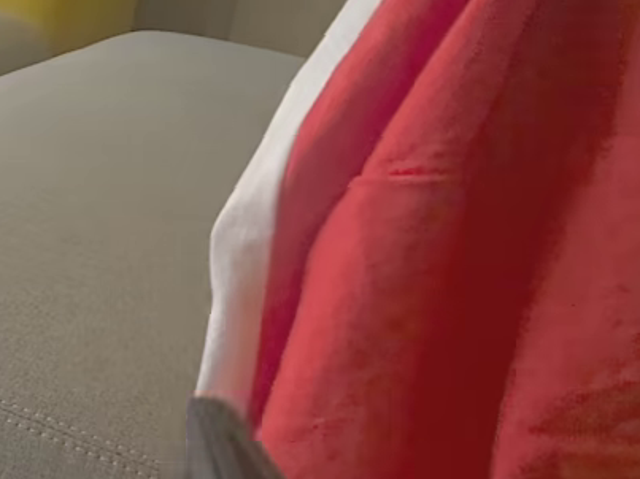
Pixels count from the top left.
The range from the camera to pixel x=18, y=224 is 19.8 in.
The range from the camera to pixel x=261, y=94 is 37.4 in.
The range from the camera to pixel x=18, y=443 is 14.7 in.
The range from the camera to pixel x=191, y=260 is 20.8 in.
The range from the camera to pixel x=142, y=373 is 16.0 in.
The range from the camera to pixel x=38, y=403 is 15.0 in.
